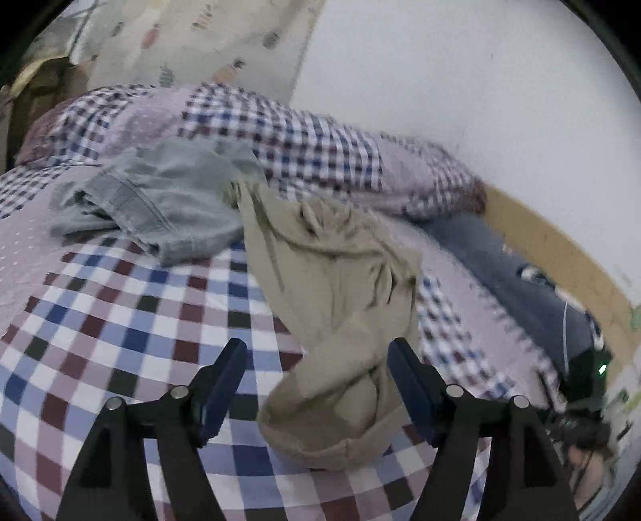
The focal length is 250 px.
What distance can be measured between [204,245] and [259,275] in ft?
0.282

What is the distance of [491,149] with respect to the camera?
1015 millimetres

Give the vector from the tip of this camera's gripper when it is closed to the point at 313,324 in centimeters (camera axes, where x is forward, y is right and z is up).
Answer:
(14.0, -0.2, -1.9)

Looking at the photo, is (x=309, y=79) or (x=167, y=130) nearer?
(x=167, y=130)

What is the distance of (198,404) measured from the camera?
6.6 cm

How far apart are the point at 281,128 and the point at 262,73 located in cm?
55.3

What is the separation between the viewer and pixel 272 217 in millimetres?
404

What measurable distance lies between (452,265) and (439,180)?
35.3 cm

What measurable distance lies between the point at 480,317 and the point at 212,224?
64.3 centimetres

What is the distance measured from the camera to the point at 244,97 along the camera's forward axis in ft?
2.049

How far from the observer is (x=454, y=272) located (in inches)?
28.14

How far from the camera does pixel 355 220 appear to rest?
462 mm

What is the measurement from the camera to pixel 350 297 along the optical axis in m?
0.323

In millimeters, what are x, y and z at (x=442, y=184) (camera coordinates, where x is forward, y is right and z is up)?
(849, 507, 368)

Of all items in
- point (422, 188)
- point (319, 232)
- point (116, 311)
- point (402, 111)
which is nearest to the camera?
point (116, 311)

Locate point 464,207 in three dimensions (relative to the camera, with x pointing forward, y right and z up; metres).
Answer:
(0.951, 0.684, 0.317)

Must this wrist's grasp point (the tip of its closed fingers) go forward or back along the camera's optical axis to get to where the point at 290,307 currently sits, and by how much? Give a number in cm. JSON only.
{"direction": "forward", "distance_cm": 15.5}

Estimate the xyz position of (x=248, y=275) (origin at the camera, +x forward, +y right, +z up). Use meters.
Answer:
(0.322, -0.089, 0.002)

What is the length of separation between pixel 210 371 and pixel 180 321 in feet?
0.546

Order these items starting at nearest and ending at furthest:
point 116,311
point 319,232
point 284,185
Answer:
point 116,311 → point 319,232 → point 284,185

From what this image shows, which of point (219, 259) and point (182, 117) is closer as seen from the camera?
point (219, 259)

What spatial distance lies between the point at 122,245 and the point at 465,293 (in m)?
0.784

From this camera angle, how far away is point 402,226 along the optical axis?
880mm

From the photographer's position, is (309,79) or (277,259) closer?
(277,259)

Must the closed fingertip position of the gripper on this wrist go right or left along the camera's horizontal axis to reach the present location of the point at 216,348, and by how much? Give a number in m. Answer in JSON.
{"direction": "left", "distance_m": 0.093}

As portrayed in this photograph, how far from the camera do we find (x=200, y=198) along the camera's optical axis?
360 mm

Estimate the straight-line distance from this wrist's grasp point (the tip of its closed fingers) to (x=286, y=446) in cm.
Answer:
7.8
